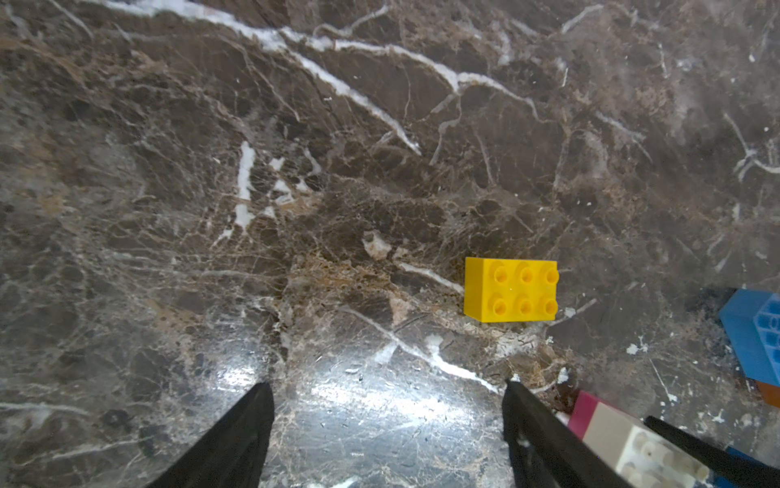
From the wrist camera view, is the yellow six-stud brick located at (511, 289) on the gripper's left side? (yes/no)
no
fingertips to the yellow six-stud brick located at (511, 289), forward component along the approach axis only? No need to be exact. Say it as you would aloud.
two inches
